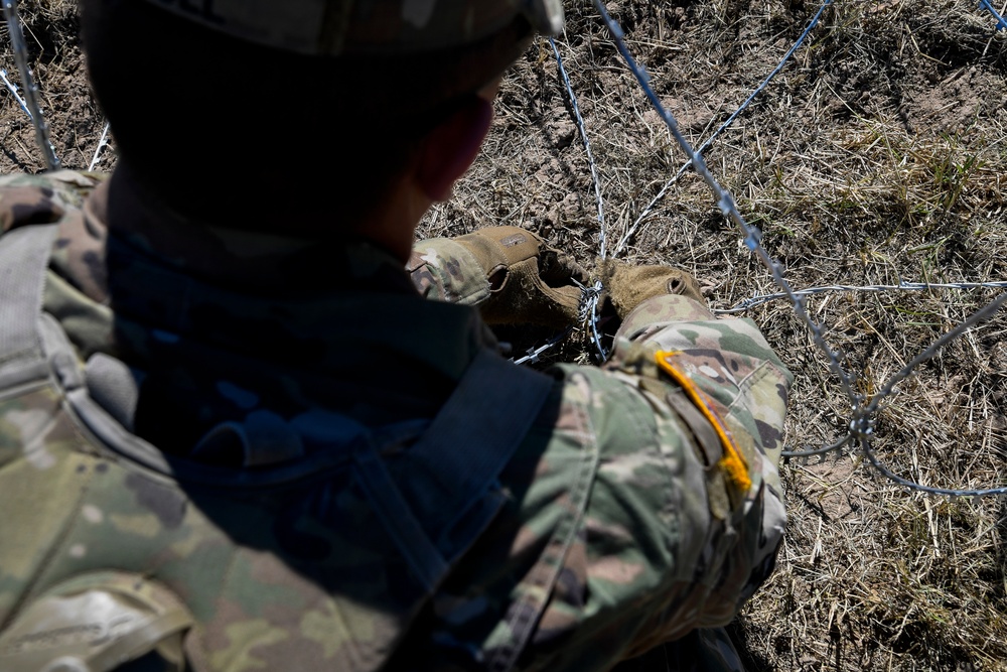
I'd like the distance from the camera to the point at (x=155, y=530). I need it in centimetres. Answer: 74.7 cm
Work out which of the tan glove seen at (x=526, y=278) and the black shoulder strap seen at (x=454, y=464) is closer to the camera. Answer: the black shoulder strap
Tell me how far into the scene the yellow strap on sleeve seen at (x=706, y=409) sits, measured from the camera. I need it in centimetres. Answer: 91.8 cm
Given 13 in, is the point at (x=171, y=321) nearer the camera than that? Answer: no
